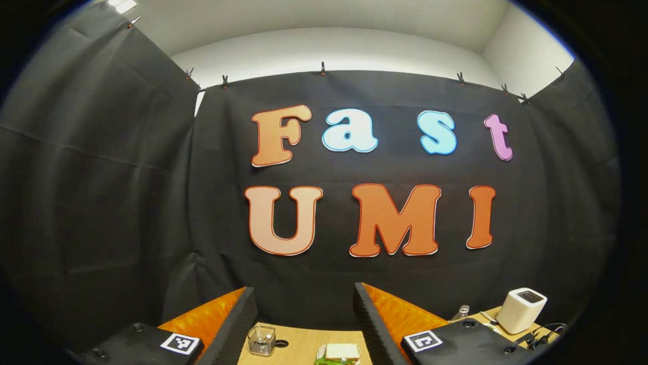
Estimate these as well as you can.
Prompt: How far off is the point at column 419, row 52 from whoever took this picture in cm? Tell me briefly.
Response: Approximately 150.9 centimeters.

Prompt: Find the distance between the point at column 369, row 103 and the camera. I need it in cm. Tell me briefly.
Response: Maybe 76.3 centimeters.

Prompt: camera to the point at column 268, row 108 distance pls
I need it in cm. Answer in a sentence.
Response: The depth is 79.4 centimeters.

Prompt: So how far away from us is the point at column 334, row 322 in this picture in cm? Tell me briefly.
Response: 65.2 centimeters from the camera.

